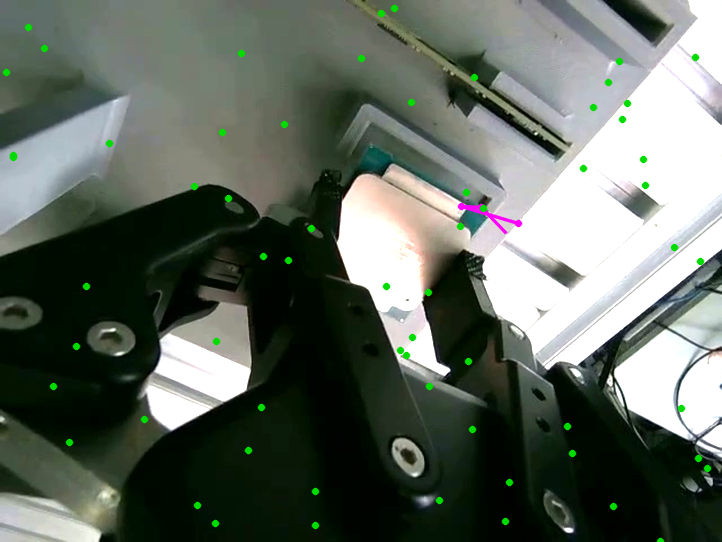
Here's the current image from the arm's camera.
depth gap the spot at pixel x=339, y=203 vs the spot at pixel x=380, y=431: 65 millimeters
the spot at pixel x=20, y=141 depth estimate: 107 millimeters
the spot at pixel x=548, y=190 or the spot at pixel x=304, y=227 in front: the spot at pixel x=304, y=227
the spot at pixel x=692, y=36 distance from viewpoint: 142 millimeters
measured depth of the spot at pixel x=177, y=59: 141 millimeters
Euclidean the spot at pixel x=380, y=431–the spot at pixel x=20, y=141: 110 millimeters
